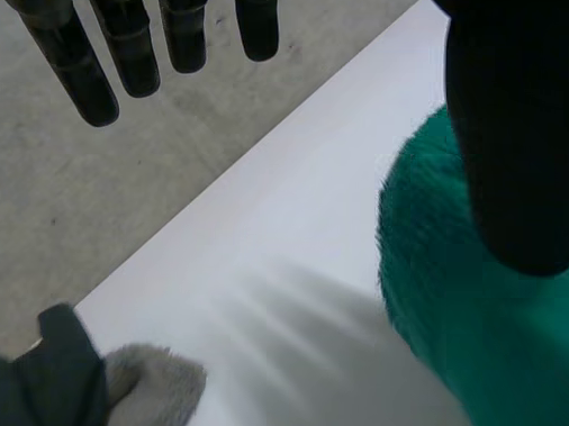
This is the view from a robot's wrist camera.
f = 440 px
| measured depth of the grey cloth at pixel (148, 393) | 26.8 cm |
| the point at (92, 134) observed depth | 55.0 cm |
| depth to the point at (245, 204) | 49.2 cm |
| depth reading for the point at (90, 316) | 50.6 cm |
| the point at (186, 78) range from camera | 59.8 cm |
